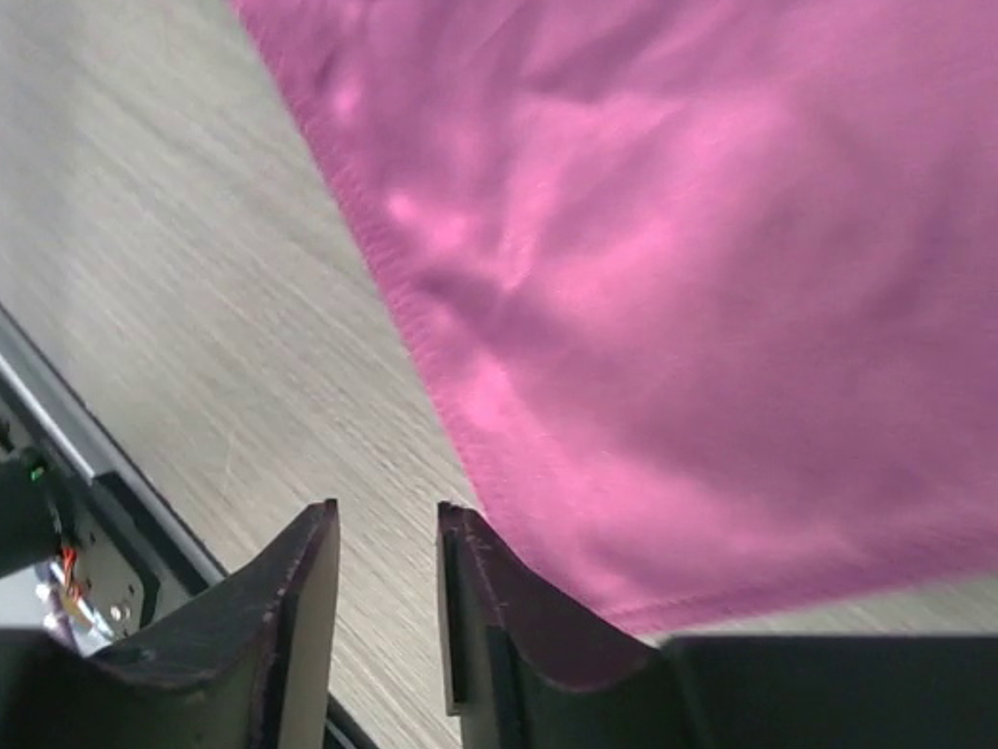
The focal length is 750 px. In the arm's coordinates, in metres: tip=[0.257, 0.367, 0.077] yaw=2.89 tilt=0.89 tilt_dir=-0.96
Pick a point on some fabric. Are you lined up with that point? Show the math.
Fabric: at (677, 220)
Spot straight below the gripper: (549, 446)
Offset right in the image: about 0.027 m
Offset up in the image: about 0.057 m
Image right, in the arm's axes = (cos(yaw), sin(yaw)) = (cos(2.89), sin(2.89)) = (-0.969, 0.249)
Image up, in the arm's axes = (-sin(yaw), cos(yaw)) = (-0.249, -0.969)
Move = offset right * image right + offset up * image up = 0.027 * (-0.969, 0.249) + 0.057 * (-0.249, -0.969) = (-0.040, -0.049) m
Goal = tip + move = (0.257, 0.367) + (-0.040, -0.049) = (0.217, 0.318) m
Length of the move = sqrt((-0.040)^2 + (-0.049)^2) = 0.063 m
Lined up (within 0.02 m)? 0.063 >= 0.02, so no
